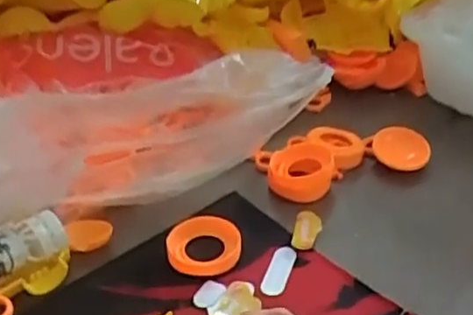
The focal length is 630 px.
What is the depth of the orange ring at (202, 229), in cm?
50.1
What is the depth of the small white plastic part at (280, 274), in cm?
49.2
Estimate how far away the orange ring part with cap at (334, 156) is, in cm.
60.7
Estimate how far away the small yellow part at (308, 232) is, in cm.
52.9
